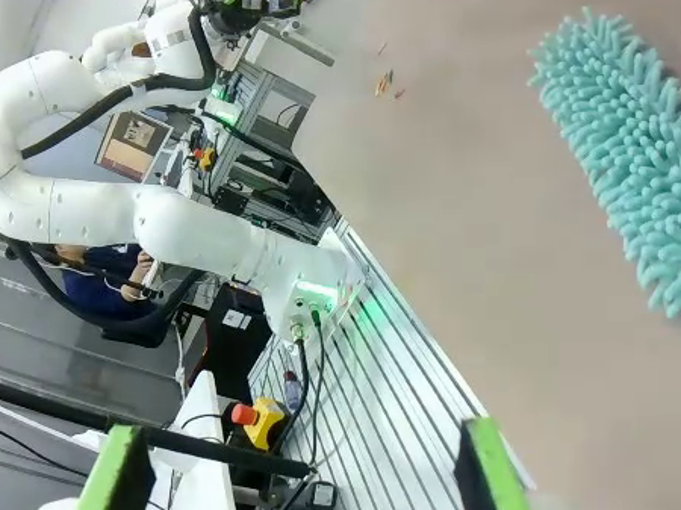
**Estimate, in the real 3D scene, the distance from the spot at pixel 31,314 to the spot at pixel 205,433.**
4.004 meters

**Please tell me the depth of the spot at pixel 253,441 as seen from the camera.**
0.973 meters

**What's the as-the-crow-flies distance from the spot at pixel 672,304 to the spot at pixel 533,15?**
0.389 meters

